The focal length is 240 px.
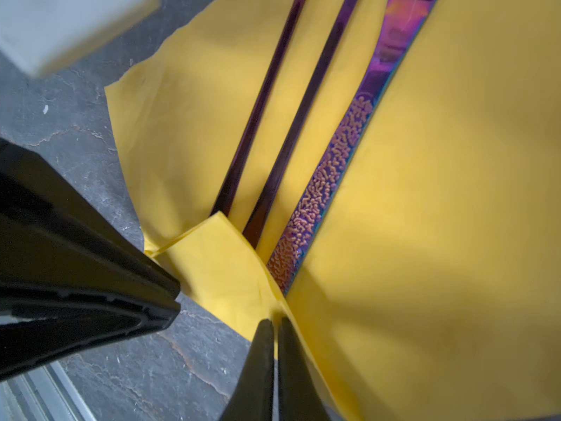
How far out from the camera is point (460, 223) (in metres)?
0.084

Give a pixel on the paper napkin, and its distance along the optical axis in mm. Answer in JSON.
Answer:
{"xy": [455, 218], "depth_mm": 84}

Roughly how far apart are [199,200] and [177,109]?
0.167 ft

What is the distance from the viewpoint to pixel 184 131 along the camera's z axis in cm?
12.9

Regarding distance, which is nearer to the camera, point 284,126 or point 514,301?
point 514,301

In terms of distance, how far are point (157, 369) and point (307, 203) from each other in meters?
0.130

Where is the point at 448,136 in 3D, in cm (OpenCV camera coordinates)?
(6.0, -2.5, 8.5)

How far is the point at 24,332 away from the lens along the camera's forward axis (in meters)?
0.084

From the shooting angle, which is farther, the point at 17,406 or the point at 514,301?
the point at 17,406

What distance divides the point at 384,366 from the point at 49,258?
0.119m

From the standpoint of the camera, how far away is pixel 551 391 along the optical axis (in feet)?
0.251

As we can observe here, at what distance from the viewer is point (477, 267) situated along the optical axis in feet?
0.270

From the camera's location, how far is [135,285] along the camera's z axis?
0.295ft

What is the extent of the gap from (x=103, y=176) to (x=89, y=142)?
0.098 feet

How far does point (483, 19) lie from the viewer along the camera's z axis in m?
0.080

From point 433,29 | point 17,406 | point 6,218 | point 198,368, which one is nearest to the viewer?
point 6,218

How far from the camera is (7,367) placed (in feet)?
0.253

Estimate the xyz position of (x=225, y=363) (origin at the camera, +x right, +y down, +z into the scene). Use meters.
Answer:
(-0.028, 0.073, 0.123)
